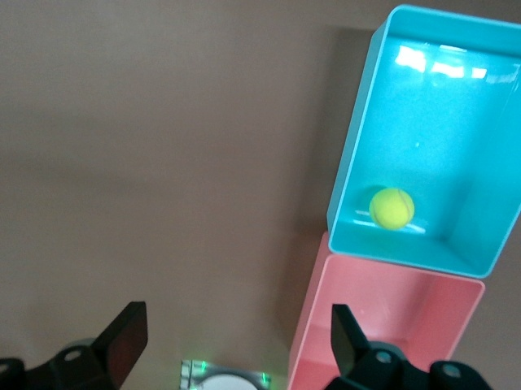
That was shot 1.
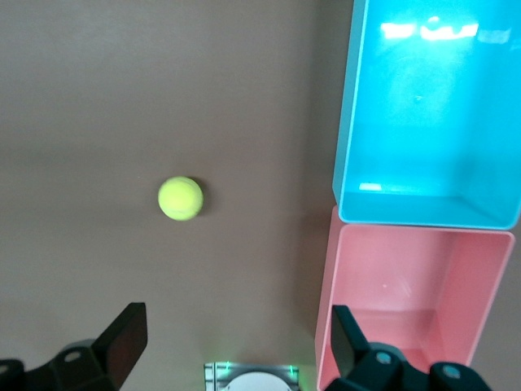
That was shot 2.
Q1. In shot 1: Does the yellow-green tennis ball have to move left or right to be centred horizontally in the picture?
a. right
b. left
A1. b

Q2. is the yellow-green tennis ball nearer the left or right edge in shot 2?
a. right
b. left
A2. b

